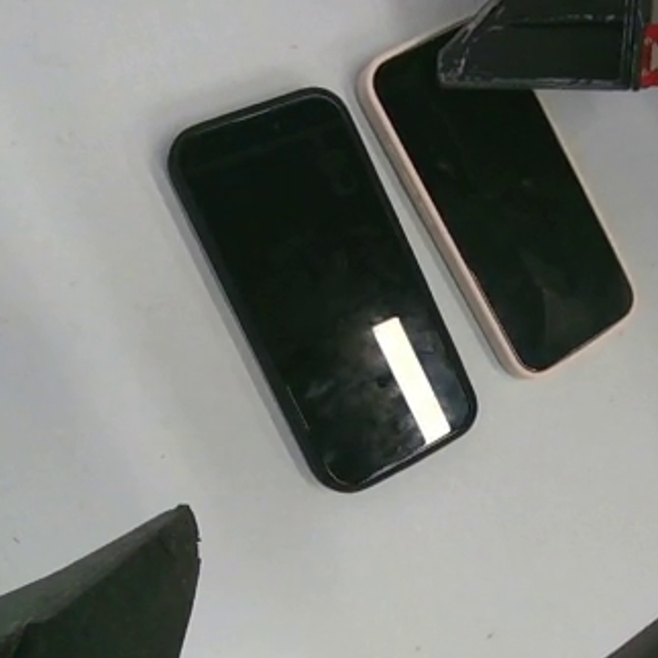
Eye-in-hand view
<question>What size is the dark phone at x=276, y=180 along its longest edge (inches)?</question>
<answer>Approx. 5.9 in.</answer>
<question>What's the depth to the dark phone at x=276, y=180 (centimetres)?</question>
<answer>Approx. 30.4 cm.</answer>
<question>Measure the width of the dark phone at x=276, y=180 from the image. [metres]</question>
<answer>Approx. 0.075 m.</answer>
